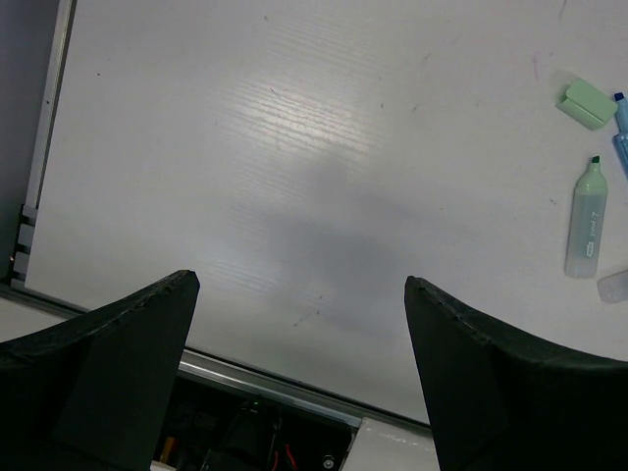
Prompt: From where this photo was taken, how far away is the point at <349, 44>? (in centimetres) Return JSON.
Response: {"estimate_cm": 30.8}

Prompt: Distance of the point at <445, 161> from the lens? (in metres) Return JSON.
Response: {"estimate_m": 0.325}

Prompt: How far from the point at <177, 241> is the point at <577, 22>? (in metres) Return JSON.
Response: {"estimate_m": 0.376}

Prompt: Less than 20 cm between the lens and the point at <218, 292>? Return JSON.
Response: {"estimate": false}

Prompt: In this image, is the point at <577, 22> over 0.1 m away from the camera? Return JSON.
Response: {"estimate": true}

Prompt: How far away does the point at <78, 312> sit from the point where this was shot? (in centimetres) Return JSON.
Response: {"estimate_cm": 37.0}

